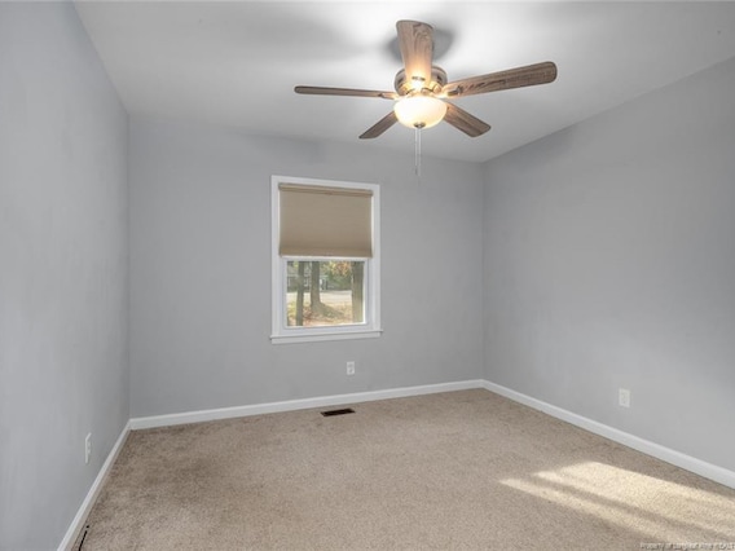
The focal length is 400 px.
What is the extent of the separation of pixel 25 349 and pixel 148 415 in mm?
2138

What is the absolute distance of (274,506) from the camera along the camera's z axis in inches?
85.6

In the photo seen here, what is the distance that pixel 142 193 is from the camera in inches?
129

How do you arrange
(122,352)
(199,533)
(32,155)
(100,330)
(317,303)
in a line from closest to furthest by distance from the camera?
(32,155) < (199,533) < (100,330) < (122,352) < (317,303)

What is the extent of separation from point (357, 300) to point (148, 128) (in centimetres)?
240

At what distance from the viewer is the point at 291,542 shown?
189 centimetres

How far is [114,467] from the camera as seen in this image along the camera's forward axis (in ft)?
8.48

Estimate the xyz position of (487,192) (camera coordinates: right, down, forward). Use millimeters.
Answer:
(1326, -925, 4451)

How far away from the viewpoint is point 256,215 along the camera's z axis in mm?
3620

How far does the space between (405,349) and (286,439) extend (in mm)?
1582

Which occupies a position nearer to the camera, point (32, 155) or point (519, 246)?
point (32, 155)

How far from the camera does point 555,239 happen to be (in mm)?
3582

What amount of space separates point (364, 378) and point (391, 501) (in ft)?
5.89

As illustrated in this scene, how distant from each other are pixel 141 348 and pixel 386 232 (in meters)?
2.44

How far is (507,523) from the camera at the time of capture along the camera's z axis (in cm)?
205

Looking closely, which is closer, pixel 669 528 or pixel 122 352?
pixel 669 528

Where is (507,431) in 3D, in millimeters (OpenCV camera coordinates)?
(1130, 1256, 3232)

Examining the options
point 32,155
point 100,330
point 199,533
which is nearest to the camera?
point 32,155

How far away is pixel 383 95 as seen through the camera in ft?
7.02

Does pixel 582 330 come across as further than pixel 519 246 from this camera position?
No

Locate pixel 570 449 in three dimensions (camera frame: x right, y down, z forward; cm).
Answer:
(146, 126, 290)

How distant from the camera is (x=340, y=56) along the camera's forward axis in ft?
7.74

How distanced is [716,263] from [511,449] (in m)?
1.78
